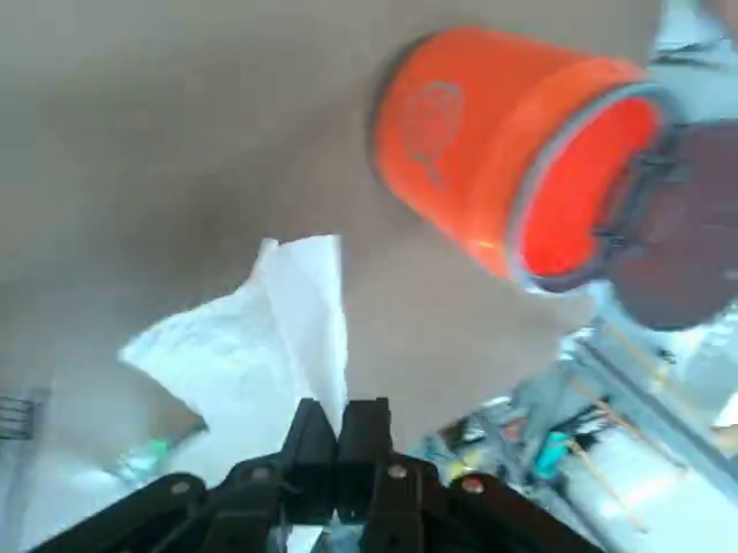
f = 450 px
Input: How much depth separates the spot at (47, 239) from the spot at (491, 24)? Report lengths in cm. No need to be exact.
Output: approx. 6 cm
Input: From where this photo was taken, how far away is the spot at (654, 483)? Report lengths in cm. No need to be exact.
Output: approx. 286 cm
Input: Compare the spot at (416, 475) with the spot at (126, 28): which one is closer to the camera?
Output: the spot at (416, 475)
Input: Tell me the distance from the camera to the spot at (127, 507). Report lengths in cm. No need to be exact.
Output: approx. 9 cm
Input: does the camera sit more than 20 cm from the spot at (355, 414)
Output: no
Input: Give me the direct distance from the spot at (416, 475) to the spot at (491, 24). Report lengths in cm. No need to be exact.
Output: approx. 45 cm
